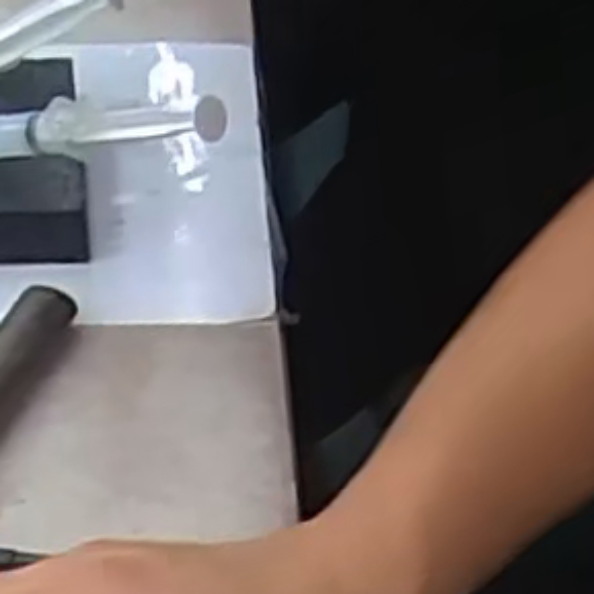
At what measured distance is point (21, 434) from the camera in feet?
1.566

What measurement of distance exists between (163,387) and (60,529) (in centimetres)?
7.0

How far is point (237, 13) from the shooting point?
2.145 feet

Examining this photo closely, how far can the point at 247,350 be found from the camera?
1.647 ft

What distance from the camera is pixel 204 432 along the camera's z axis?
475 mm

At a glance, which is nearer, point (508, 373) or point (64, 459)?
point (508, 373)

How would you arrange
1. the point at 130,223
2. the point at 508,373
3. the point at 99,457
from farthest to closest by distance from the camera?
the point at 130,223 → the point at 99,457 → the point at 508,373

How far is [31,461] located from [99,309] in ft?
0.309

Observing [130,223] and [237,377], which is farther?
[130,223]

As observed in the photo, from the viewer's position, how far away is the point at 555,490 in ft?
1.384

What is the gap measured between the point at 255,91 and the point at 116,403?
0.181 metres

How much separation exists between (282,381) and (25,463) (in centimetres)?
10.2

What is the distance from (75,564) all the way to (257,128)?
0.270 metres

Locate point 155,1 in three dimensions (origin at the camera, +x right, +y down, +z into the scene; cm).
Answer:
(-6.9, -14.4, 61.9)

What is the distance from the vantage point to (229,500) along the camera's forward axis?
45.7 centimetres

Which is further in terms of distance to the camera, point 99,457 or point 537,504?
point 99,457

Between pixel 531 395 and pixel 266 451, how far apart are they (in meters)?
0.106

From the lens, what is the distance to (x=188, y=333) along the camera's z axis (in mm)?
503

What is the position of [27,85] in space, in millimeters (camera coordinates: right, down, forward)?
(-119, -94, 561)

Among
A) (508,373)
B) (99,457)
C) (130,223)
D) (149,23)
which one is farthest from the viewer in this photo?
(149,23)

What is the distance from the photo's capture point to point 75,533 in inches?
17.62

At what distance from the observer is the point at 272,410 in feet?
1.589

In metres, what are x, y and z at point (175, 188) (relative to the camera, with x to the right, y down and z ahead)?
(-0.053, -0.048, 0.560)
